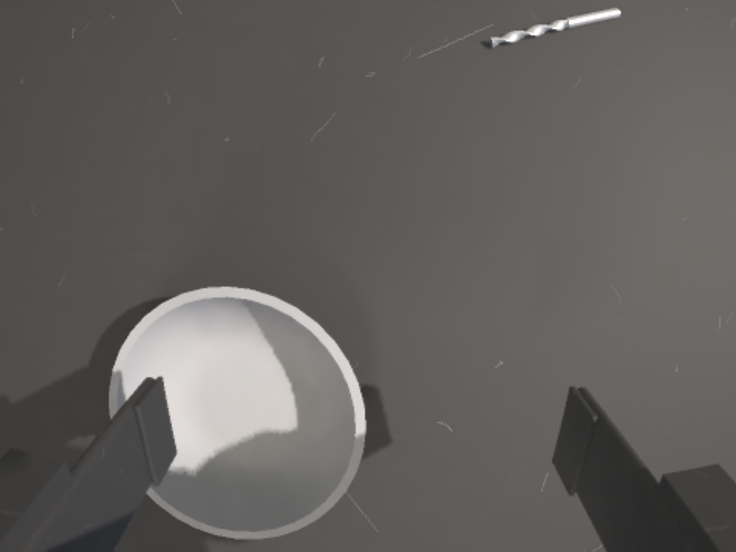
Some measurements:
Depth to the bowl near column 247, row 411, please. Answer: 6.2 inches
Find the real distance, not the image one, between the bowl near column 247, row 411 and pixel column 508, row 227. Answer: 4.4 inches
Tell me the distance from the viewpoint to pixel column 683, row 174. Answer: 6.6 inches
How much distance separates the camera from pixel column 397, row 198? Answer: 6.4 inches
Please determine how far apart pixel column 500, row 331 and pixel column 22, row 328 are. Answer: 7.4 inches
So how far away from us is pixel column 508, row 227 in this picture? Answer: 6.5 inches
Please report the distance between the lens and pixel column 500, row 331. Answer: 6.5 inches
